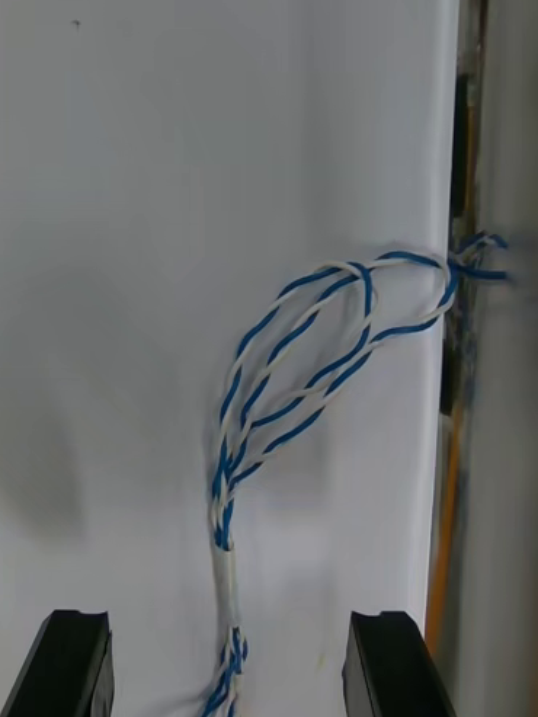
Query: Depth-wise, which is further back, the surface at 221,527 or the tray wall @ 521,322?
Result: The surface at 221,527
